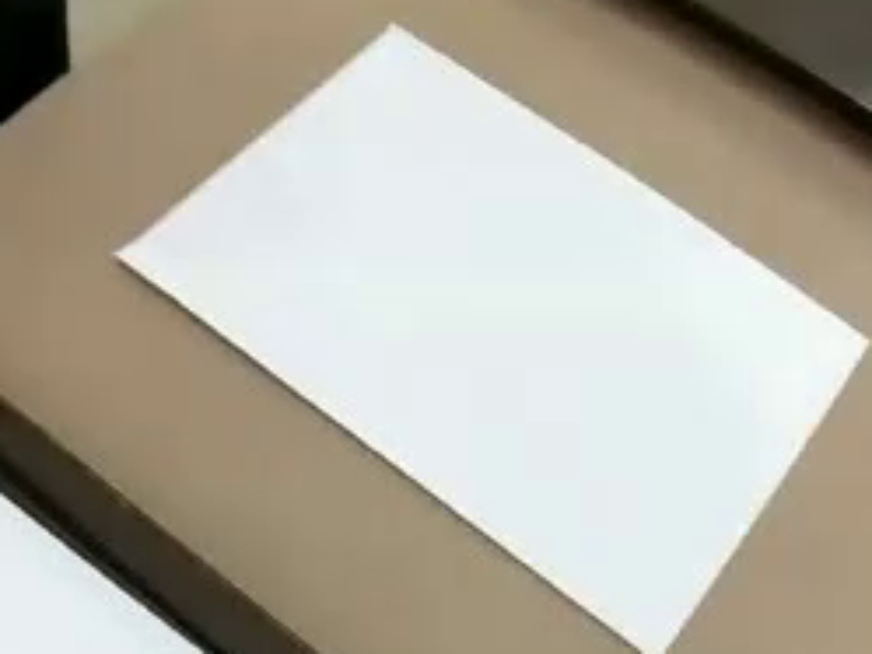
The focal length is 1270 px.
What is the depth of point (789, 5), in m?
0.674
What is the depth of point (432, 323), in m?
0.556
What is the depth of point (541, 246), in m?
0.581
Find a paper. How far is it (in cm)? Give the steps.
Pixel: (530, 330)
Edges: (264, 134), (766, 503)
Apparent size = √((766 − 264)² + (503 − 134)²) = 623 px
Physical size ≈ 29.2 cm
Distance from the camera = focal length × physical size / apparent size = 1270 × 29.2 / 623 = 59.5 cm
